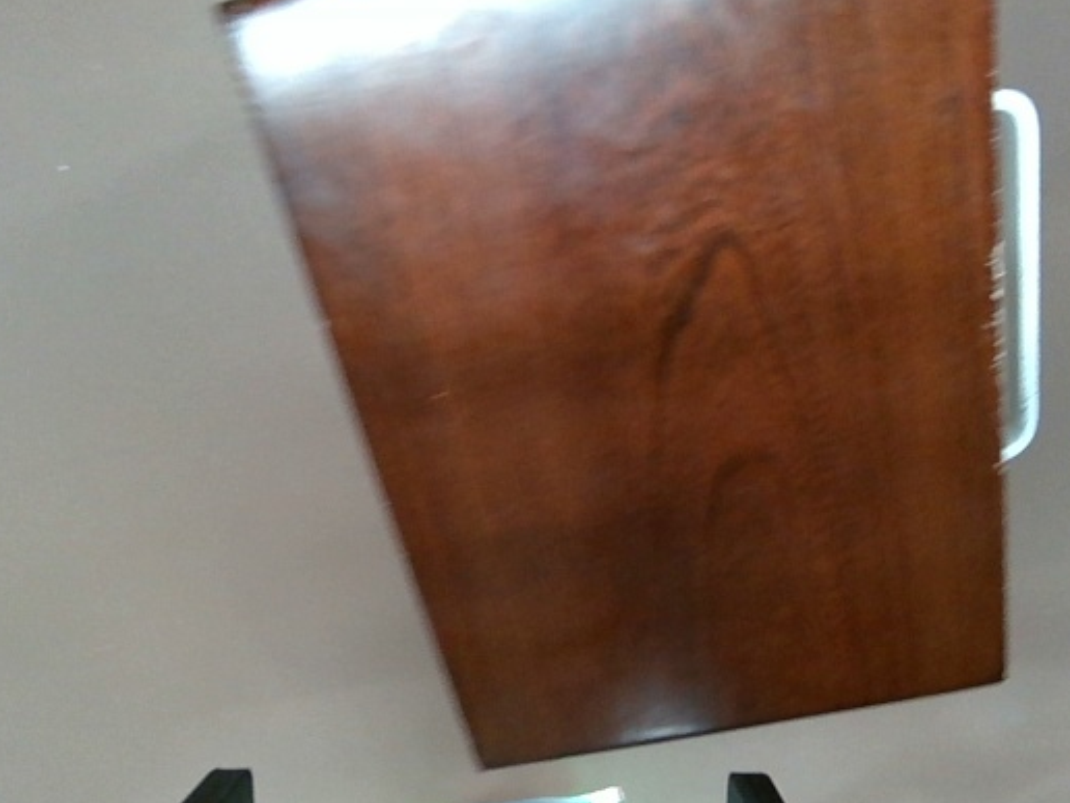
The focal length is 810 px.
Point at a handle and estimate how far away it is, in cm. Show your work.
Location: (1015, 111)
Opposite edges: (1015, 89), (1024, 450)
Size in the image = sqrt((1024 - 1015)^2 + (450 - 89)^2) = 361 px
Physical size: about 22.6 cm
Depth = focal length * physical size / size in the image = 810 * 22.6 / 361 = 50.7 cm
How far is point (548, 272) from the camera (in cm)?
30.5
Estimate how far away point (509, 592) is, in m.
0.361
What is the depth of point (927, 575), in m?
0.351
